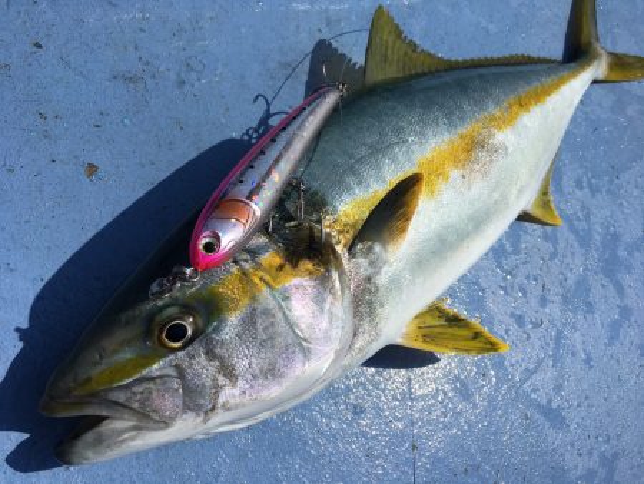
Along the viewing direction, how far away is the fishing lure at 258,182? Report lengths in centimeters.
It's roughly 65.7 cm from the lens.
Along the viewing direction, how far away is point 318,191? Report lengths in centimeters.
It's roughly 69.7 cm from the lens.
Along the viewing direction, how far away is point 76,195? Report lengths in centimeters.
It's roughly 77.8 cm from the lens.
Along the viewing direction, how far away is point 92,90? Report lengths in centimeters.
It's roughly 79.7 cm from the lens.
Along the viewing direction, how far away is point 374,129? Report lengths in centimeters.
It's roughly 72.9 cm from the lens.
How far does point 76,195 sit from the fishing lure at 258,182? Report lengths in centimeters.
19.3 cm or so.
